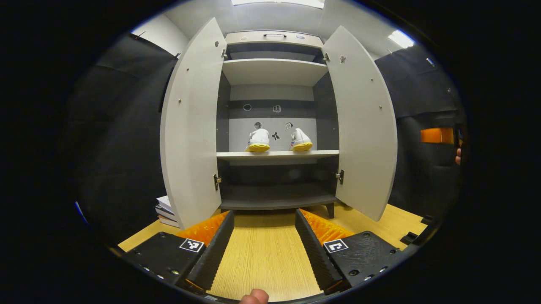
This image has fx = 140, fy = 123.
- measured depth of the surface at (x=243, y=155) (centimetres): 40.3
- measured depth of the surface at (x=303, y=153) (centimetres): 41.1
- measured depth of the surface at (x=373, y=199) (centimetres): 24.7
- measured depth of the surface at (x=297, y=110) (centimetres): 67.2
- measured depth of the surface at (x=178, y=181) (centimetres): 19.9
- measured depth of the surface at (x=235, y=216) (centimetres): 52.8
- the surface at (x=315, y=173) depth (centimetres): 67.0
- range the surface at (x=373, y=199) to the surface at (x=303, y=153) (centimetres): 26.4
